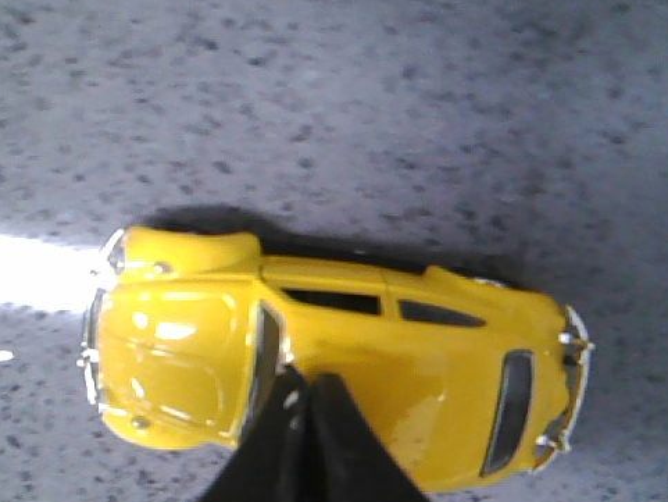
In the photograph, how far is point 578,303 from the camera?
0.160 meters

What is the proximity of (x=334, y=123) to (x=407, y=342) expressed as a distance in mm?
51

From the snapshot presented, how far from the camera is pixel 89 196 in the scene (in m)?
0.144

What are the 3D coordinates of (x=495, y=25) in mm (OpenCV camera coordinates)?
(34, -48, 146)

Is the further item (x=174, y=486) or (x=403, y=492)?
(x=174, y=486)

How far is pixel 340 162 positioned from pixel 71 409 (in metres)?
0.082

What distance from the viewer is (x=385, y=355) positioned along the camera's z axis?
0.122 m

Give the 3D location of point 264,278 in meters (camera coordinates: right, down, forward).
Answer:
(-0.013, 0.005, 0.126)

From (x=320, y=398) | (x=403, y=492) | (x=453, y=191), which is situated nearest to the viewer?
(x=403, y=492)

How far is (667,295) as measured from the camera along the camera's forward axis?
16.3 centimetres

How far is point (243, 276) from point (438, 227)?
1.94 inches

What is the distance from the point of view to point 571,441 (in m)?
0.171

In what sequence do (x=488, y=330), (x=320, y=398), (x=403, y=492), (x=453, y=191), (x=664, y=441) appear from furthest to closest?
1. (x=664, y=441)
2. (x=453, y=191)
3. (x=488, y=330)
4. (x=320, y=398)
5. (x=403, y=492)

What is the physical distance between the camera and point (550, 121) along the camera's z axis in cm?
15.1

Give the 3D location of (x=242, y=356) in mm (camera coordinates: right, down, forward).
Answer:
(-17, 19, 124)

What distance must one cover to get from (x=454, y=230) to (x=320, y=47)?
0.050 metres

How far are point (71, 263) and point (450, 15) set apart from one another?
0.318 feet

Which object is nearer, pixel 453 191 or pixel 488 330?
pixel 488 330

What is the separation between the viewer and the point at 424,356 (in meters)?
0.125

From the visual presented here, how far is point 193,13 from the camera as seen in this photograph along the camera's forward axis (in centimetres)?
13.9

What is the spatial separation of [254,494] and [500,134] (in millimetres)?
101

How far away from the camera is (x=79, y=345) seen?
15.0 centimetres

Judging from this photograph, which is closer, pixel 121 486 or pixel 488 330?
pixel 488 330
